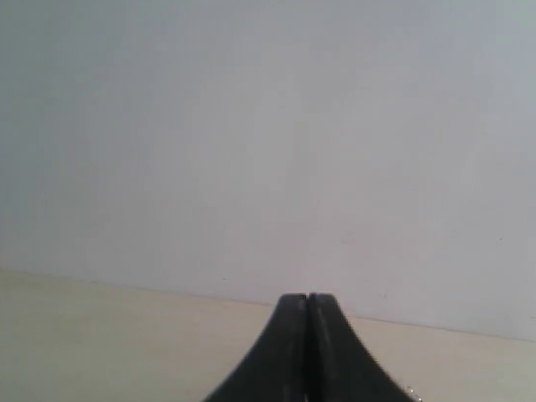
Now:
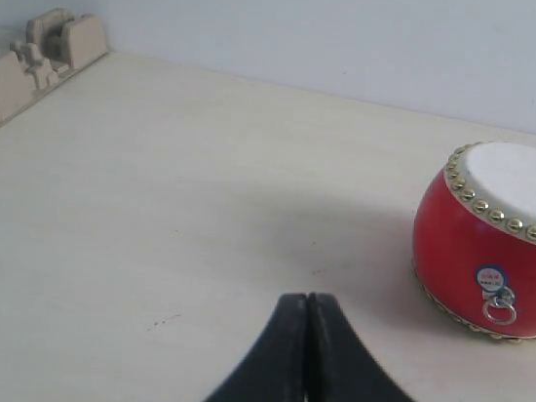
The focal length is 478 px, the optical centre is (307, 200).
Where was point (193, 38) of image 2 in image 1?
[78, 255]
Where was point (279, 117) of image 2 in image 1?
[159, 327]
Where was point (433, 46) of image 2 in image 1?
[296, 253]
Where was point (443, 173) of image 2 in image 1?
hidden
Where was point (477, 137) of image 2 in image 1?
hidden
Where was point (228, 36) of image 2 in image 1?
[113, 252]
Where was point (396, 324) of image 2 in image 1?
out of view
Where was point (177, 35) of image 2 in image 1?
[63, 253]
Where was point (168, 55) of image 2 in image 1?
[52, 270]
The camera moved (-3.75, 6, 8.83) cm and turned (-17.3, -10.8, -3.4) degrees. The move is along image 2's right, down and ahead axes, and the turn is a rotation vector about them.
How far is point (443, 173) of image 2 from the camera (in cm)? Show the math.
Same point in image 1: hidden, so can't triangulate
Estimated depth ≈ 34.8 cm
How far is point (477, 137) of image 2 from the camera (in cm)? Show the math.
Same point in image 1: hidden, so can't triangulate
Estimated depth ≈ 62.8 cm
